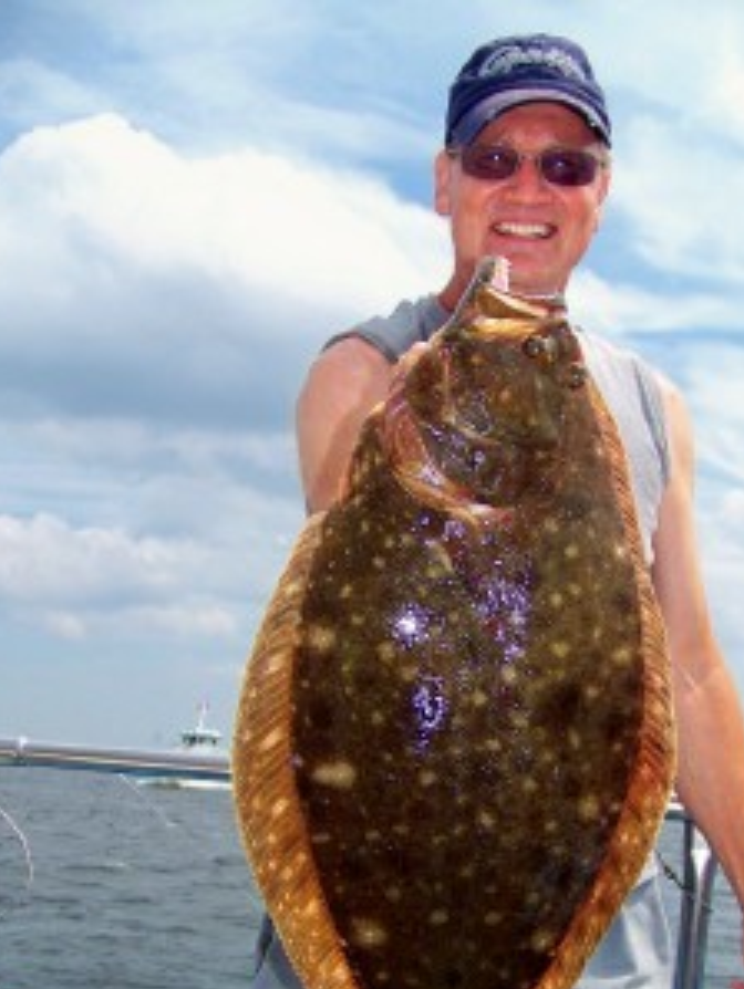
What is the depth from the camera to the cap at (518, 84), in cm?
142.5
